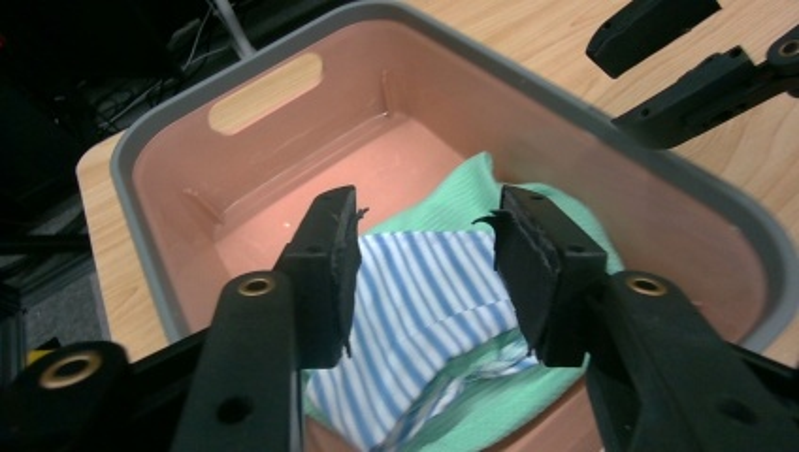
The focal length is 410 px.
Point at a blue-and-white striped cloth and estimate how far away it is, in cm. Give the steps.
Pixel: (434, 306)
Endpoints: (372, 235), (433, 415)
Apparent size = √((433 - 372)² + (415 - 235)²) = 190 px
Physical size ≈ 9.7 cm
Distance from the camera = focal length · physical size / apparent size = 410 · 9.7 / 190 = 20.9 cm
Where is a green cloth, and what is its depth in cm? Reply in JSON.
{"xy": [500, 402], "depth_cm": 19.1}
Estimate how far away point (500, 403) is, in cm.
19.1
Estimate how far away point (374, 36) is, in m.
0.277
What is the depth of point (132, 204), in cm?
19.7
